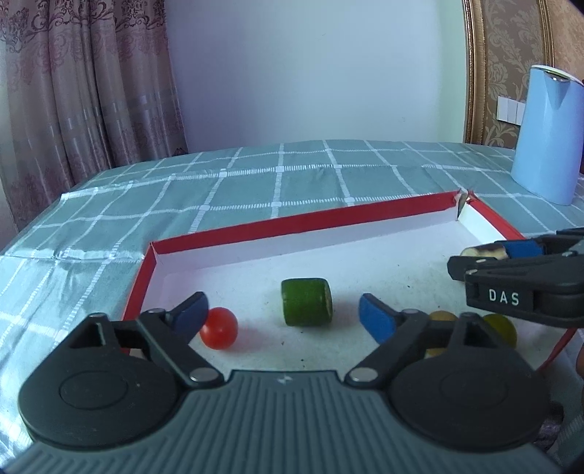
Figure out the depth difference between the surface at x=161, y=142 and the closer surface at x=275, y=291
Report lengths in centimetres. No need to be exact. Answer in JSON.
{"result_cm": 91}
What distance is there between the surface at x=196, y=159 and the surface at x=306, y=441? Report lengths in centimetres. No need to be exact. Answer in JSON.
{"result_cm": 56}
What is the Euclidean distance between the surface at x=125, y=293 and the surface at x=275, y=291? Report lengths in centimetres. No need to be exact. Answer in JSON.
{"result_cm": 14}
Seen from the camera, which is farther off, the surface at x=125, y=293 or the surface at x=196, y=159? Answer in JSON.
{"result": "surface at x=196, y=159"}
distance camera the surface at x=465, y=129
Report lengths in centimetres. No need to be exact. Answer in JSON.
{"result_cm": 76}
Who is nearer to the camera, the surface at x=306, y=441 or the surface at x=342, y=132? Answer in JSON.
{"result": "surface at x=306, y=441"}
